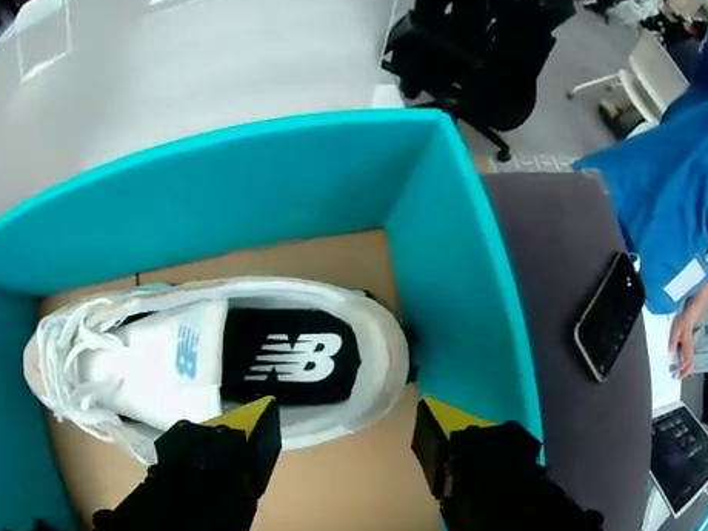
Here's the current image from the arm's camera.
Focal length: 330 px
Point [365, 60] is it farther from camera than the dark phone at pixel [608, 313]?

Yes

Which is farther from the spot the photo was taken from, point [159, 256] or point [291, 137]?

point [159, 256]

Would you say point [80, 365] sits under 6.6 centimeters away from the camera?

No

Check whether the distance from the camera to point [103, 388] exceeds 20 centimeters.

No

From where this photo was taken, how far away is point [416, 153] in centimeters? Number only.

16.2

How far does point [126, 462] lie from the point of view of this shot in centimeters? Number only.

18.3

